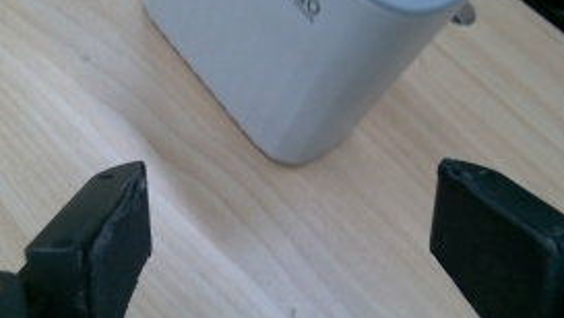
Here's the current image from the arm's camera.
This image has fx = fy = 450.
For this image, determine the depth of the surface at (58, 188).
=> Roughly 0.193 m.
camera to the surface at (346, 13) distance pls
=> 0.156 m.
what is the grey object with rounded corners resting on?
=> the wood-grain surface
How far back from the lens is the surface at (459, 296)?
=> 0.237 m from the camera.
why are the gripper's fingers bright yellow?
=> they aren't yellow, the gripper's fingers are black.
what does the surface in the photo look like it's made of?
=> light wood, or something wood-patterned
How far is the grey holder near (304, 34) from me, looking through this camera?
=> It's 0.173 m away.
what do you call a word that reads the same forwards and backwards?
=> a palindrome
